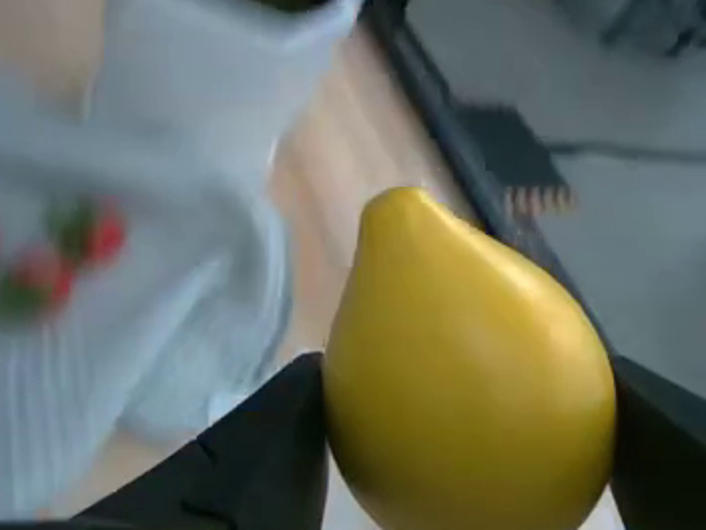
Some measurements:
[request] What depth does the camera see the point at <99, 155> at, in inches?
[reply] Close to 14.8 inches.
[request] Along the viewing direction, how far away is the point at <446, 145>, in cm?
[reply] About 55.6 centimetres from the camera.
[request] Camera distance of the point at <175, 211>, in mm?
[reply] Approximately 380 millimetres.
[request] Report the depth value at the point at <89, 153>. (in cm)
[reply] Its depth is about 37.2 centimetres.
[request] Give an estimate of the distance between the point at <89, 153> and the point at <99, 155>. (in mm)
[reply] They're about 5 millimetres apart.
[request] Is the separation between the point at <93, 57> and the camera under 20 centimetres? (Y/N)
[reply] N.
